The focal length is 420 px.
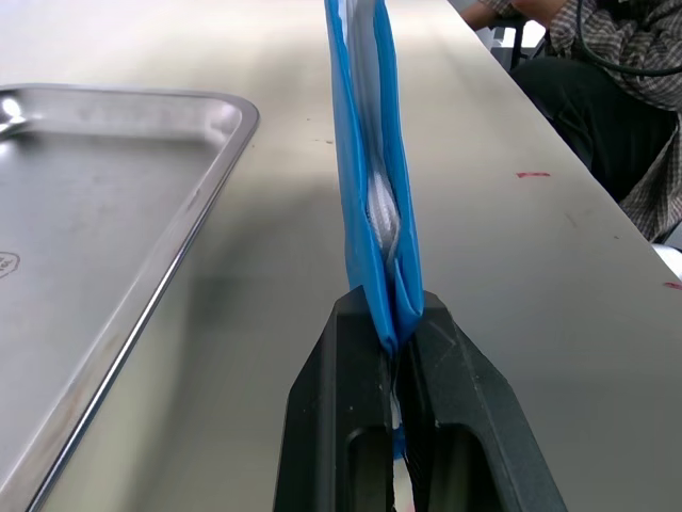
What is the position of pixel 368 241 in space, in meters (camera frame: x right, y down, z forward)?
(0.005, -0.003, 0.079)

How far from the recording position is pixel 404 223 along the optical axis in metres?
0.08

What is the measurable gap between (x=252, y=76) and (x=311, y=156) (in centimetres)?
16.0

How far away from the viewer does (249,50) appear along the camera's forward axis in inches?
16.81

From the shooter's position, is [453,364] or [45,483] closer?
[453,364]

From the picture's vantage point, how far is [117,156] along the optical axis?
0.27m

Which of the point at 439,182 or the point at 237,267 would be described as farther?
the point at 439,182

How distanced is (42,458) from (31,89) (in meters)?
0.26

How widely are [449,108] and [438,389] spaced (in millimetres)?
300

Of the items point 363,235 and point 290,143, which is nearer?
point 363,235

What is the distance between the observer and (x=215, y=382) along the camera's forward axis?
0.15 m

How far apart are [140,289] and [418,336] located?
5.57 inches

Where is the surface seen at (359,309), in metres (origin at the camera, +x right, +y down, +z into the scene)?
(0.003, 0.010, 0.077)

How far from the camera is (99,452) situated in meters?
0.13

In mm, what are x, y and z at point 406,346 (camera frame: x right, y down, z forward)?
(11, 16, 72)

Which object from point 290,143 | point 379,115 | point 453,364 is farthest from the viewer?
point 290,143

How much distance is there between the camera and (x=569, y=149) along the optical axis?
0.27 metres

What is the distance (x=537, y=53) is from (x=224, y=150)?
0.92 metres

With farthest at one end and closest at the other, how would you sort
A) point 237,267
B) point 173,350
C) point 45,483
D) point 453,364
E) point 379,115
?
1. point 237,267
2. point 173,350
3. point 45,483
4. point 379,115
5. point 453,364

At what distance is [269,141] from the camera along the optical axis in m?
0.28

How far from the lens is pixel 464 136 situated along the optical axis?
0.29 metres

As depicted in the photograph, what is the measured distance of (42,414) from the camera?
13.8cm
